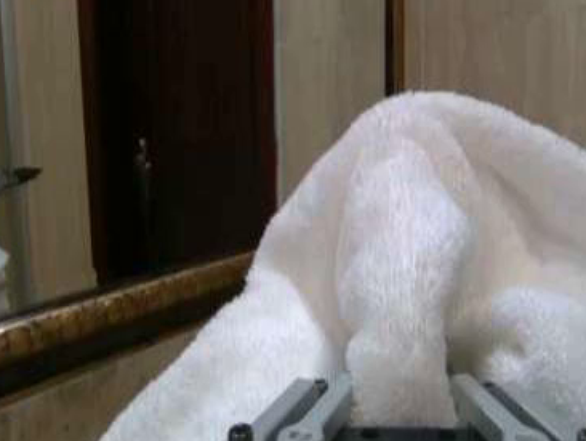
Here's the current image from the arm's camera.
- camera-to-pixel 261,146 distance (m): 1.1
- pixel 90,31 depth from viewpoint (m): 1.5
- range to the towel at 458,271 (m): 0.2
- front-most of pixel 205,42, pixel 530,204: pixel 530,204
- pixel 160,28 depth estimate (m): 1.4
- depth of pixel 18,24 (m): 1.7
